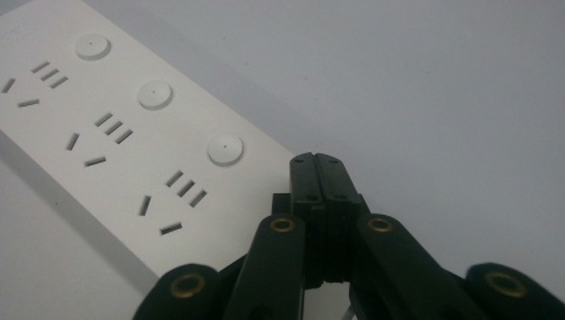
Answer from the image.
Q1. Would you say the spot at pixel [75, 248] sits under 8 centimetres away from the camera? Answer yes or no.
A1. No.

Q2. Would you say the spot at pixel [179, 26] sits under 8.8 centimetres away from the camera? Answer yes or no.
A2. No.

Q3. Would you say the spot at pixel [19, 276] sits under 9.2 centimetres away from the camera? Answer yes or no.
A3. No.

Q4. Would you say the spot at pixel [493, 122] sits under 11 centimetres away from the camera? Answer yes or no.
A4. No.

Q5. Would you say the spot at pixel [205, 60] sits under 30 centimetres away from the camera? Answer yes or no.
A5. Yes.

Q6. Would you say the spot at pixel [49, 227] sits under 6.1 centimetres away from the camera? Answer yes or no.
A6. No.

